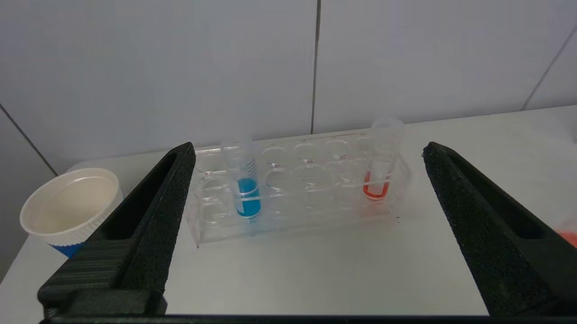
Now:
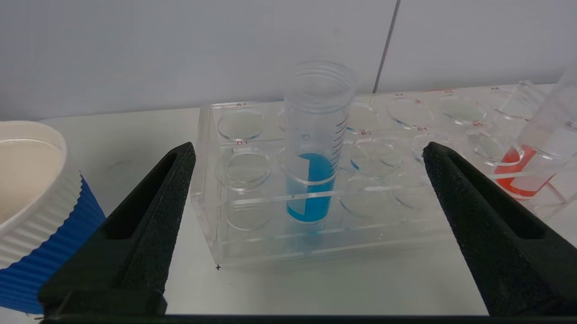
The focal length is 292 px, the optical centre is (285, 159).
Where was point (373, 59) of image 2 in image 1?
[304, 110]
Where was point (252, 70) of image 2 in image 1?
[222, 121]
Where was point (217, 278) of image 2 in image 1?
[196, 253]
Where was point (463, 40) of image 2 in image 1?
[364, 96]
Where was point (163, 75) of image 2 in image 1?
[163, 127]
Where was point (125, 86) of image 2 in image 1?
[137, 134]
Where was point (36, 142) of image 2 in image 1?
[95, 175]
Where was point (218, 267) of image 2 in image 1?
[198, 247]
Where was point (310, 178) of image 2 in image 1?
[241, 191]
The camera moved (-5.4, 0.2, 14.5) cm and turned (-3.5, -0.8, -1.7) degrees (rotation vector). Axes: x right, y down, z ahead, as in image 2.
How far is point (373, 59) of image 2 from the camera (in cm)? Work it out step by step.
Same point in image 1: (304, 110)
Lens distortion: small
Without the rotation = (304, 110) rotated by (3.5, 0.8, 1.7) degrees = (310, 92)
Disparity in x = 310 − 373 = -63 px
Pixels from centre = 310 − 285 = 25 px
Depth = (focal length × move right − pixels from centre × move ahead) ÷ disparity = (292 × (-5.4) − 25 × 14.5) ÷ (-63) = (-1576.8 − 362.5) ÷ (-63) = -1939.3 ÷ (-63) = 30.8 cm
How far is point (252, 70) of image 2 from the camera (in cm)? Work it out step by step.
Same point in image 1: (222, 121)
Lens distortion: small
Without the rotation = (222, 121) rotated by (3.5, 0.8, 1.7) degrees = (227, 101)
Disparity in y = 101 − 70 = 31 px
Pixels from centre = 101 − 159 = -58 px
Depth = (focal length × move down − pixels from centre × move ahead) ÷ disparity = (292 × 0.2 − (-58) × 14.5) ÷ 31 = (58.4 − (-841)) ÷ 31 = 899.4 ÷ 31 = 29.0 cm
